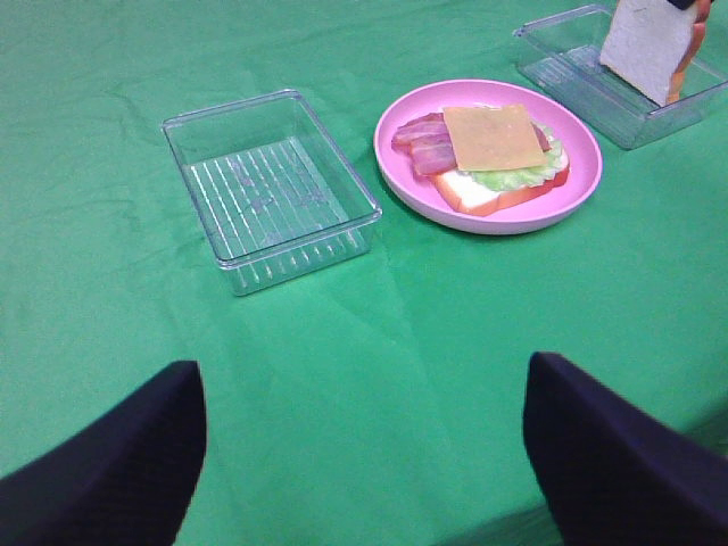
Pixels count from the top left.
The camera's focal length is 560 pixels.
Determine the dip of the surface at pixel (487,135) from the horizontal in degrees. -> 3 degrees
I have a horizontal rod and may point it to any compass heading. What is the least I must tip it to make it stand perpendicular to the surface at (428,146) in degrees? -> 76 degrees
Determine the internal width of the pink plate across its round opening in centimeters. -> 20cm
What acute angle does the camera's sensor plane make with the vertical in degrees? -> 51 degrees
